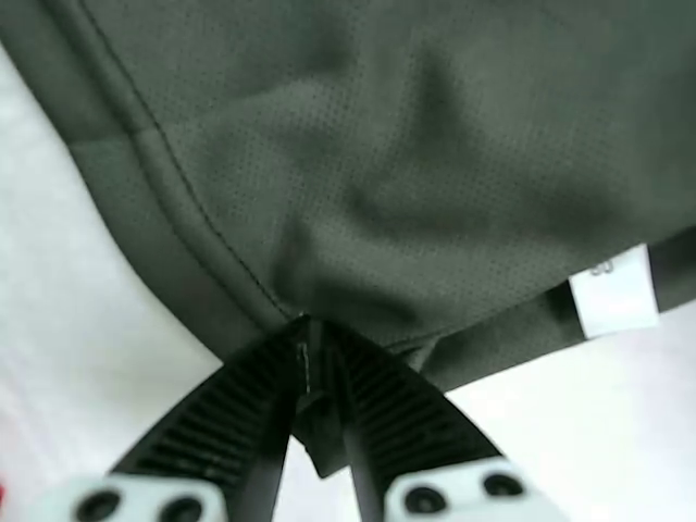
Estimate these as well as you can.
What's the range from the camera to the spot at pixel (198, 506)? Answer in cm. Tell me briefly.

The z-distance from the camera to the spot at pixel (198, 506) is 7.0 cm.

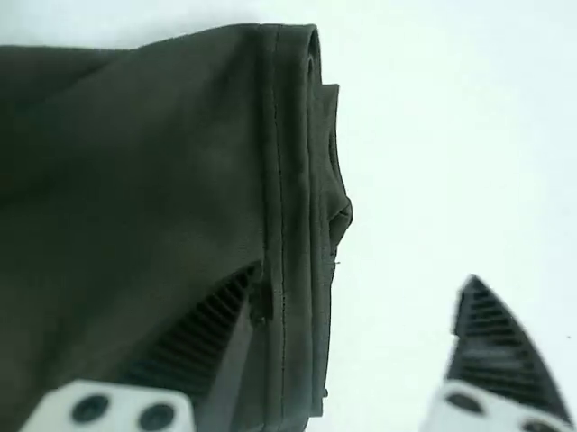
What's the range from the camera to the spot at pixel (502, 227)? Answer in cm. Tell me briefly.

The z-distance from the camera to the spot at pixel (502, 227) is 21.6 cm.

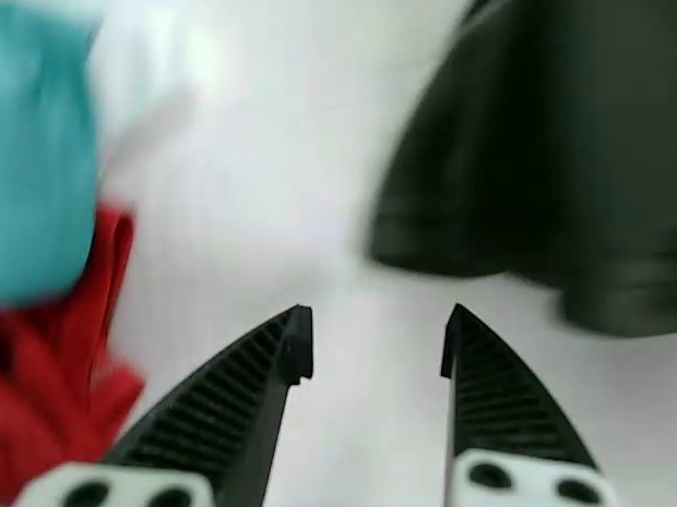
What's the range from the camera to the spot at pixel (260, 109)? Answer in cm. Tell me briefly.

The z-distance from the camera to the spot at pixel (260, 109) is 19.4 cm.

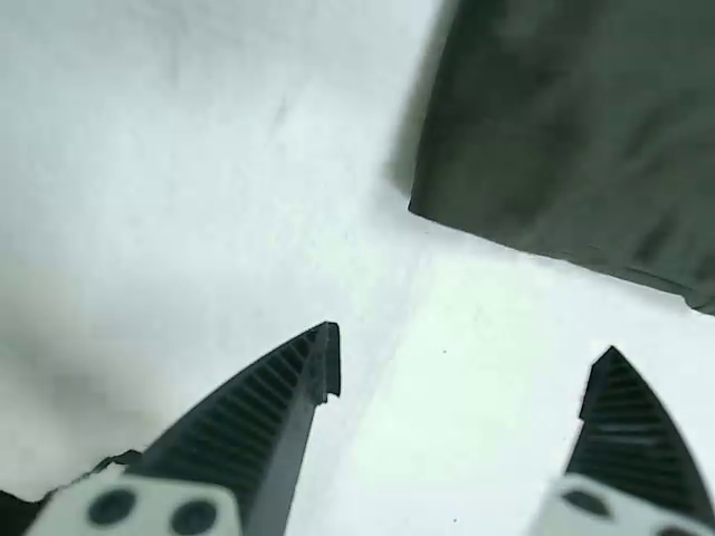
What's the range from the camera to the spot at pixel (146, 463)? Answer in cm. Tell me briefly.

The z-distance from the camera to the spot at pixel (146, 463) is 8.2 cm.

